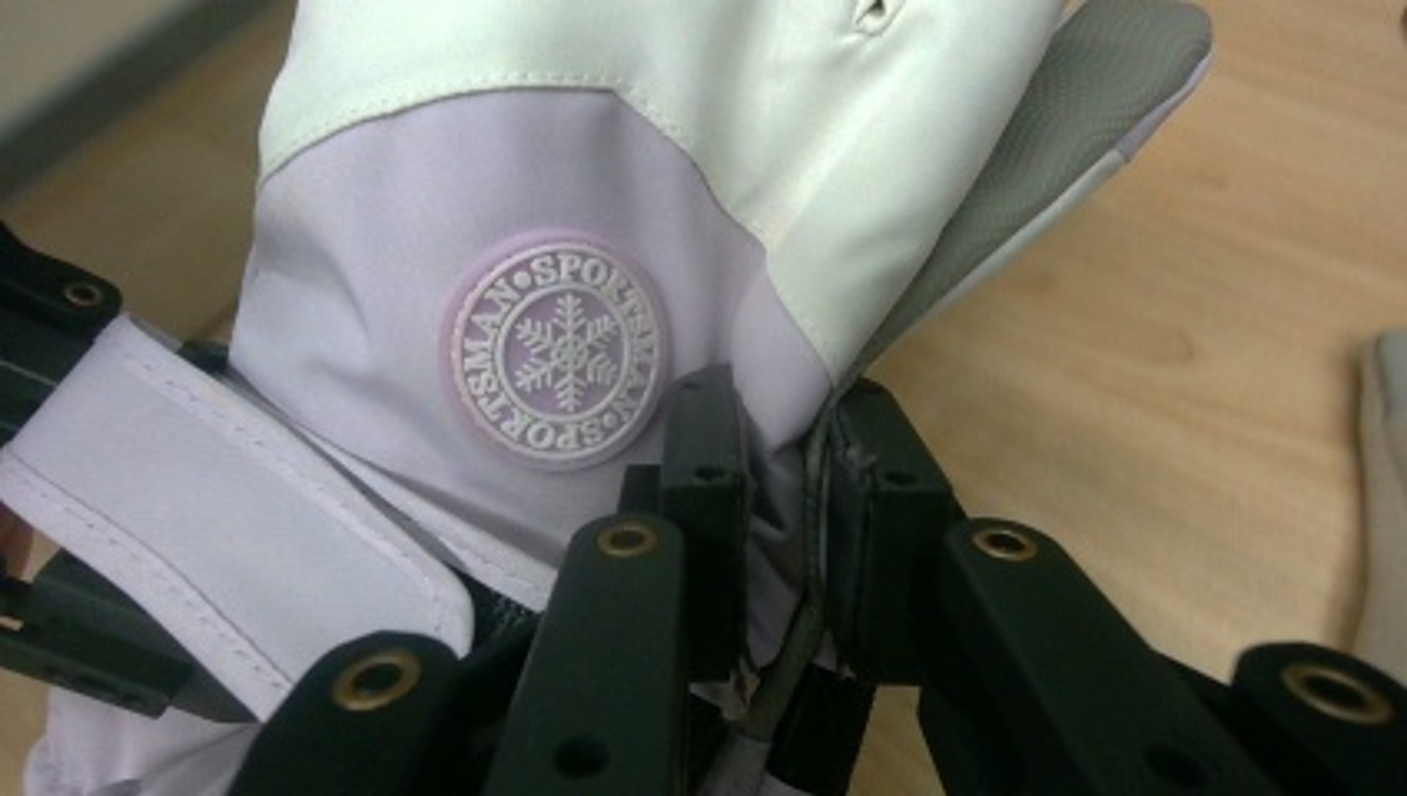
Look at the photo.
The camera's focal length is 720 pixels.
Ignore everything else; how wide is the raised rubbery round badge? Answer: 2.7cm.
